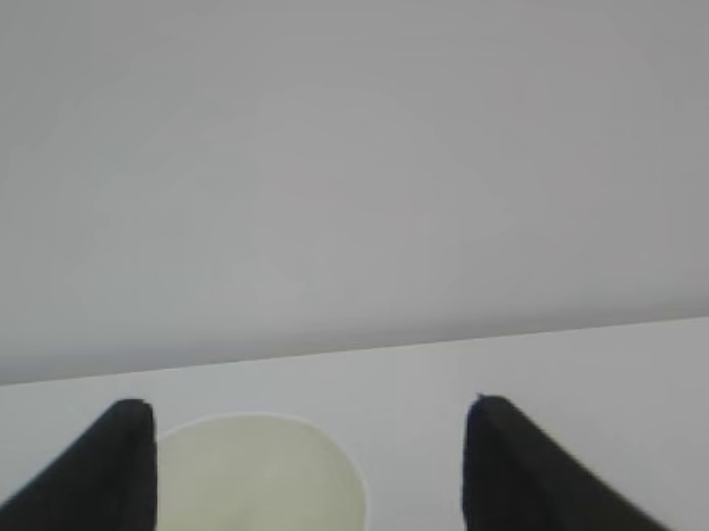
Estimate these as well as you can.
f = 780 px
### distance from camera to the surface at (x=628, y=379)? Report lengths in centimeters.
I'd say 52.4cm.

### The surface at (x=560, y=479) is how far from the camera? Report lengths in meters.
Somewhere near 0.089m.

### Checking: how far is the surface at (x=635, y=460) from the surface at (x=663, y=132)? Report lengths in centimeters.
Close to 21.7cm.

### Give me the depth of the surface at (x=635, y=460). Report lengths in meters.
That's 0.458m.

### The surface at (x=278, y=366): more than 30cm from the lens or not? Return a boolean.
True

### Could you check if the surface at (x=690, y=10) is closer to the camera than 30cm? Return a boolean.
False

